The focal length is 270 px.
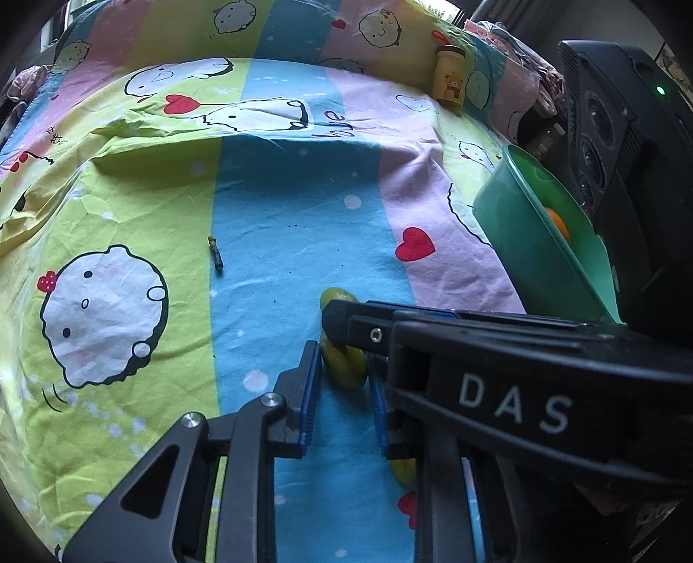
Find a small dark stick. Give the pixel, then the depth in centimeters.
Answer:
(216, 257), 13.3 centimeters

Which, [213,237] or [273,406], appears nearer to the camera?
[273,406]

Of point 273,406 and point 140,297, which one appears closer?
point 273,406

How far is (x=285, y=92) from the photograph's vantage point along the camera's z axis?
0.248 meters

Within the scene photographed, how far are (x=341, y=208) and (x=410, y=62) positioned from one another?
466mm

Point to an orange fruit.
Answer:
[558,223]

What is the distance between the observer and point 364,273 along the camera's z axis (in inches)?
6.34

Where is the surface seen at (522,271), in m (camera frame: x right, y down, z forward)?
(0.117, -0.008, 0.150)

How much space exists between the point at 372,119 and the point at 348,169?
13.5cm

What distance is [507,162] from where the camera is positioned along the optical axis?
0.501 feet

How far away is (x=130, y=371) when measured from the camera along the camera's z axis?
86mm

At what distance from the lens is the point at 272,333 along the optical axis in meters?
0.127

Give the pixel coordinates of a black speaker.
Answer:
(623,130)

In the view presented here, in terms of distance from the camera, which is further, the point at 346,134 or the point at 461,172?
the point at 461,172

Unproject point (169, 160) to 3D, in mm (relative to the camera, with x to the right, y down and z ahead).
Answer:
(-116, -80, 130)

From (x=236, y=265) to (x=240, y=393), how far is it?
6.9 centimetres

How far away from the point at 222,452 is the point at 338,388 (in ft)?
0.223

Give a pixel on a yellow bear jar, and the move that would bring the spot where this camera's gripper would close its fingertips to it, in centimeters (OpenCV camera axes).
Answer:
[450,80], offset (20.3, -43.4, 24.9)

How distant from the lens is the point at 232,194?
152 millimetres

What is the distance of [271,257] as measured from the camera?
14.8cm

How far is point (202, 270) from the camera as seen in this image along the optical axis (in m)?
0.129

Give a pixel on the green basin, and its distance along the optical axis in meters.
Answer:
[541, 247], 0.132 meters
